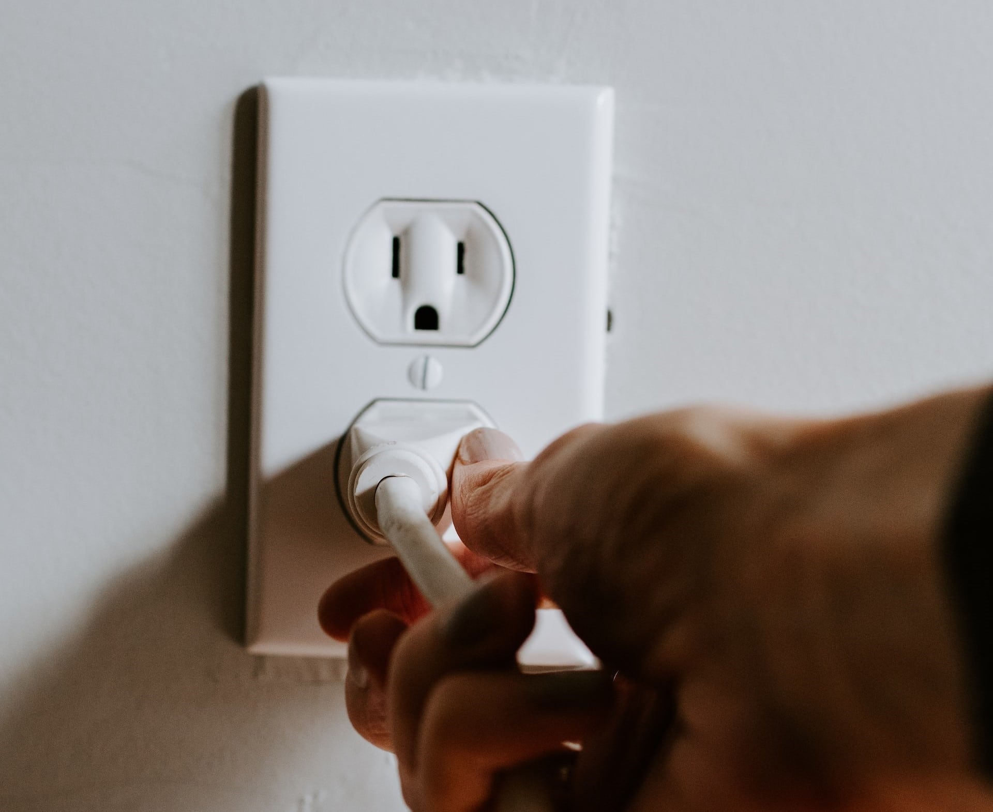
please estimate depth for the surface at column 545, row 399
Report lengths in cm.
About 22.4cm.
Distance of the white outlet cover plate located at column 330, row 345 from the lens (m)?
Estimated at 0.224m.
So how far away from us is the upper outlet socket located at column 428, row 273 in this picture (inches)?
8.8in from the camera.
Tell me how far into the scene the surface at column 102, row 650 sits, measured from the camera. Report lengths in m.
I'd say 0.234m.
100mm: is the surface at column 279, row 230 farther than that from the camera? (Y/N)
Y
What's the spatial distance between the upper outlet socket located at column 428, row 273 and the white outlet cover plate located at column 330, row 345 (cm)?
It comes to 2.5cm.
